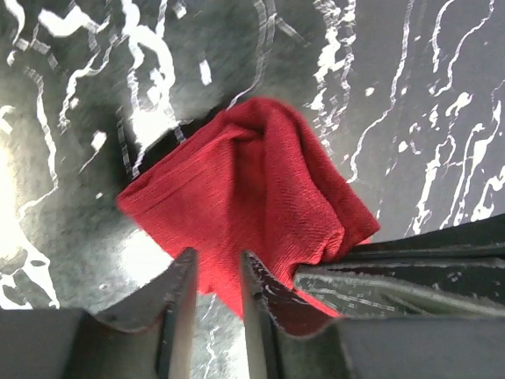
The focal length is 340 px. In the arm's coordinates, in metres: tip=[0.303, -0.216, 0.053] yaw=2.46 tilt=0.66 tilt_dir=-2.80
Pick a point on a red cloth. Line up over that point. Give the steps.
Red cloth: at (252, 184)
Going straight down, the gripper lands at: (210, 247)
Error right in the picture ~ 0.019 m
Error up in the picture ~ 0.029 m
Picture right, in the arm's axes = (cos(yaw), sin(yaw)) = (cos(2.46), sin(2.46)) = (-0.777, 0.630)
Picture up, in the arm's axes = (-sin(yaw), cos(yaw)) = (-0.630, -0.777)
Move = error right * picture right + error up * picture up = 0.019 * (-0.777, 0.630) + 0.029 * (-0.630, -0.777) = (-0.033, -0.011) m
New position = tip + move = (0.303, -0.216) + (-0.033, -0.011) = (0.270, -0.227) m
Distance to move = sqrt((-0.033)**2 + (-0.011)**2) = 0.035 m
Lined up already (within 0.02 m)? 0.035 >= 0.02, so no
